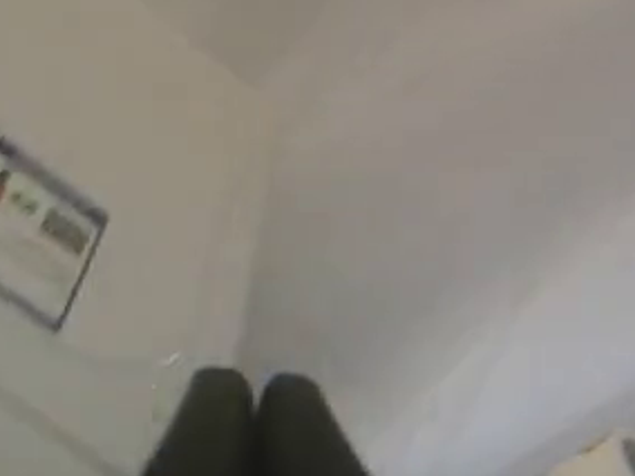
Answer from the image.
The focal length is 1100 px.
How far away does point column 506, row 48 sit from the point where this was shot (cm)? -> I'd say 64.5 centimeters.
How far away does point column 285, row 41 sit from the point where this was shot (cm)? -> I'd say 65.1 centimeters.
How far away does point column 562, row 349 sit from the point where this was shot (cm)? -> I'd say 76.9 centimeters.
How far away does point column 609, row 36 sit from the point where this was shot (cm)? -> I'd say 63.4 centimeters.
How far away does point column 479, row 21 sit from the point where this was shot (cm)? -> I'd say 63.7 centimeters.
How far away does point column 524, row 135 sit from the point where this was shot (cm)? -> I'd say 67.6 centimeters.
